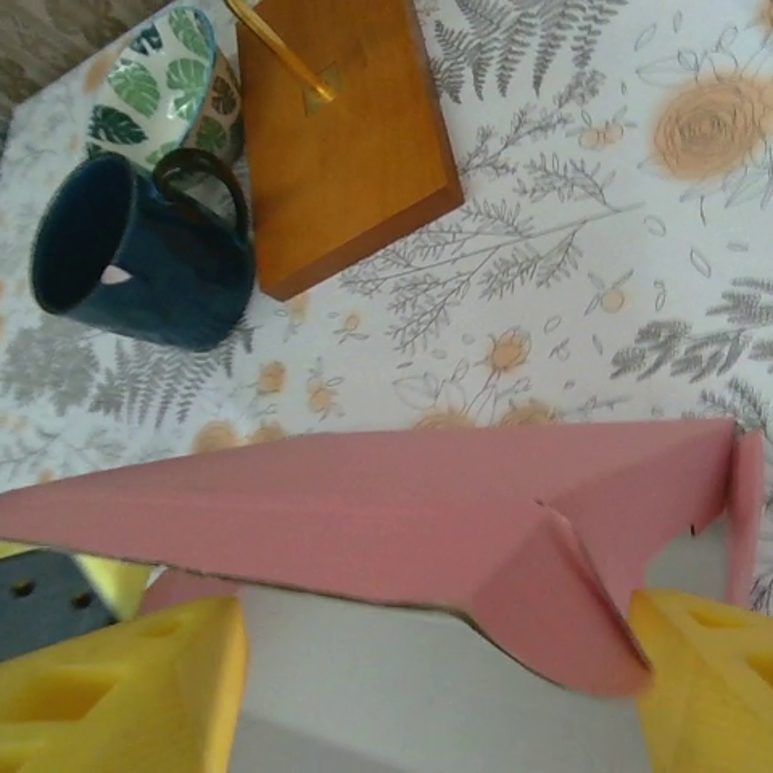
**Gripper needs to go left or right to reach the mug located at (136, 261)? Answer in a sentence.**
Horizontally, the mug located at (136, 261) is offset from the gripper to the left.

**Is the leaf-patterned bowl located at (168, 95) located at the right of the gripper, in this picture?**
no

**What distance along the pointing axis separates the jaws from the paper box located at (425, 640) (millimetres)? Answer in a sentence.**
For the fingertips to be even with the paper box located at (425, 640), the arm must advance 115 millimetres.

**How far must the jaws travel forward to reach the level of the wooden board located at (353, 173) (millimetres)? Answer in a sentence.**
In the pointing direction, the distance still to close between the jaws and the wooden board located at (353, 173) is 268 millimetres.

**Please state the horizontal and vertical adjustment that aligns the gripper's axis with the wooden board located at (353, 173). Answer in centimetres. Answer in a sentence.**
Aligning the claw with the wooden board located at (353, 173) in gripper coordinates takes 3.7 centimetres left and 3.5 centimetres up.

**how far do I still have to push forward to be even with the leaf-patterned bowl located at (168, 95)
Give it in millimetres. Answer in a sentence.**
Along the gripper's pointing direction, the leaf-patterned bowl located at (168, 95) lies ahead of the fingertips by 400 millimetres.

